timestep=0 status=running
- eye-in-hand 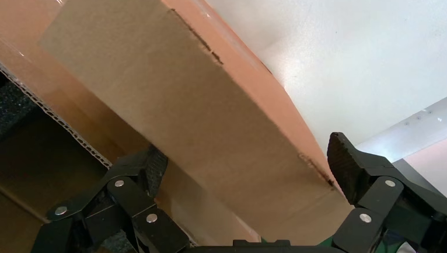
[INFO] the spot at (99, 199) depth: 10 cm
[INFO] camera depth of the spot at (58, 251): 8 cm
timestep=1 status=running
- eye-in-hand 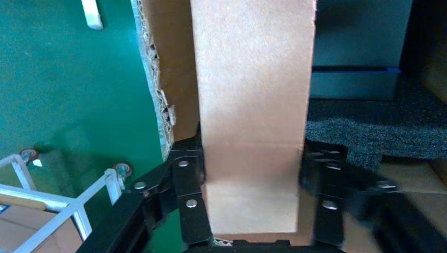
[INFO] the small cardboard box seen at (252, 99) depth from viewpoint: 12 cm
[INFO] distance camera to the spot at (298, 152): 13 cm
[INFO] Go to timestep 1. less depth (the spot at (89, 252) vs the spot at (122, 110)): the spot at (89, 252)
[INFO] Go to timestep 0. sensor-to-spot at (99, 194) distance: 10 cm
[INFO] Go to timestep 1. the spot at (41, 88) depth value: 160 cm
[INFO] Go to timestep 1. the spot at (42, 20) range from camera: 134 cm
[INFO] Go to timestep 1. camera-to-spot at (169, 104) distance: 19 cm
